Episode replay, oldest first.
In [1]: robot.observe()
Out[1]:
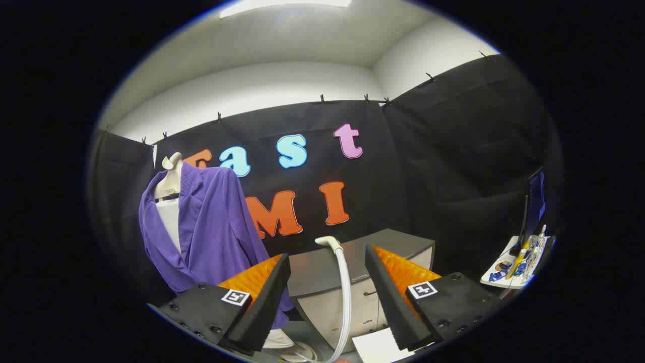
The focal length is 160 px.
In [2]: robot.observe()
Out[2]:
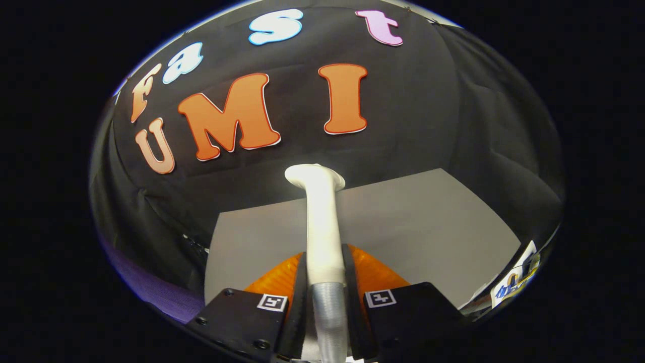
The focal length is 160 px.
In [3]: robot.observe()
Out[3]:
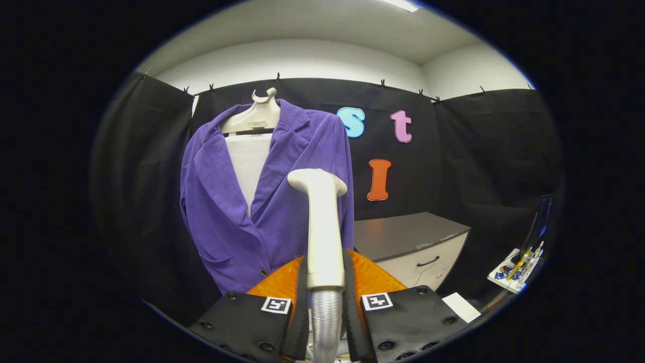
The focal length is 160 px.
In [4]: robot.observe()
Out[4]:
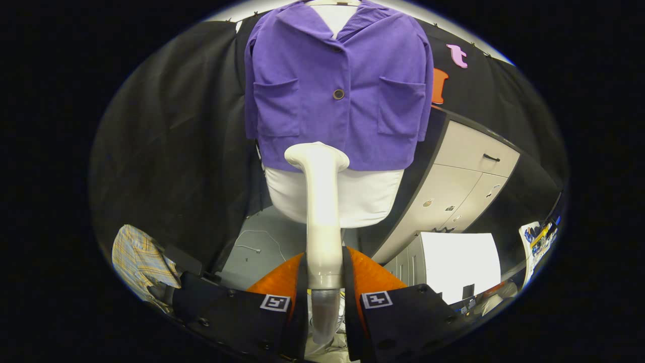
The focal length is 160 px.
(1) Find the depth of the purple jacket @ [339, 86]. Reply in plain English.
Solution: The estimated depth of the purple jacket @ [339, 86] from the camera is 271 millimeters.
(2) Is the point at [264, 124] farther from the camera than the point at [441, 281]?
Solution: no
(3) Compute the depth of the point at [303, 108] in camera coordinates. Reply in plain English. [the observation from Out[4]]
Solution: The z-distance from the camera to the point at [303, 108] is 306 millimeters.
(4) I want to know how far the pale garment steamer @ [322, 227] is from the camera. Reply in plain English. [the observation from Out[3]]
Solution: The range from the camera to the pale garment steamer @ [322, 227] is 131 millimeters.
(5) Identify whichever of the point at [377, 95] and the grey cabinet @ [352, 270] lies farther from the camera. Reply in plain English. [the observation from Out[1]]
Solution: For the point at [377, 95] versus the grey cabinet @ [352, 270], the deeper object is the point at [377, 95].
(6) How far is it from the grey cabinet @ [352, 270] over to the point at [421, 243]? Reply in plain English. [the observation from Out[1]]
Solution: The distance separating the grey cabinet @ [352, 270] and the point at [421, 243] is roughly 303 millimeters.
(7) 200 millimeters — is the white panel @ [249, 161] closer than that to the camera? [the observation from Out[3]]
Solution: no
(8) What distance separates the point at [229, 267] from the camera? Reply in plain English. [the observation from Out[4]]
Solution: The estimated depth of the point at [229, 267] from the camera is 1022 millimeters.
